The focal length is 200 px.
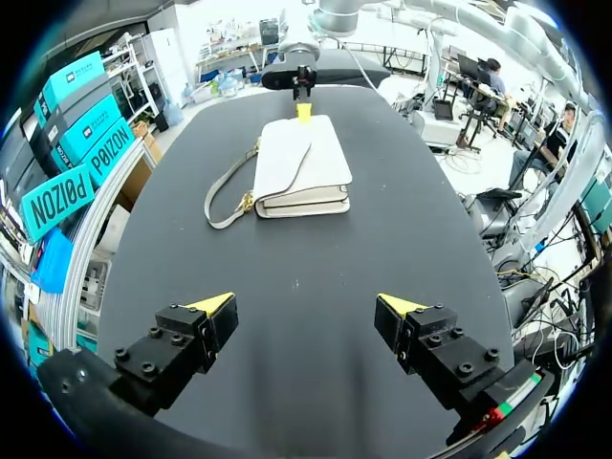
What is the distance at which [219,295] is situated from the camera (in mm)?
241

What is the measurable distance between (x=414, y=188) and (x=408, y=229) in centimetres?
9.2

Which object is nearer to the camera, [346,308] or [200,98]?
[346,308]

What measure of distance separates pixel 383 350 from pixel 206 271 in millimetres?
256

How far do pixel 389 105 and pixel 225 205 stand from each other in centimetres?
57.6

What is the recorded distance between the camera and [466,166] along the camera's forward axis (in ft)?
4.687

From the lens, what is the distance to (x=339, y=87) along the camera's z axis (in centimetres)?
64.3

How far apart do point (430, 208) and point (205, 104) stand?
160.28 inches

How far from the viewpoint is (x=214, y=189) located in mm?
354

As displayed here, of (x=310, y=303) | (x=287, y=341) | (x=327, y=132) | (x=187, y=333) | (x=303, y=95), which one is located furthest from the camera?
(x=303, y=95)

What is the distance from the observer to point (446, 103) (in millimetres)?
1256

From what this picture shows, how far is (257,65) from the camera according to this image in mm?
3181

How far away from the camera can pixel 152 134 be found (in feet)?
8.553

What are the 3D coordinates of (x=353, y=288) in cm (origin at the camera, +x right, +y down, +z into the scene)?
(5.8, 7.4, 23.5)

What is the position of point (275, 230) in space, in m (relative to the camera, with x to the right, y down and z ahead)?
(-0.043, 0.004, 0.291)

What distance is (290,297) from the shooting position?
0.770ft

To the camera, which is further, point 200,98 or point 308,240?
point 200,98
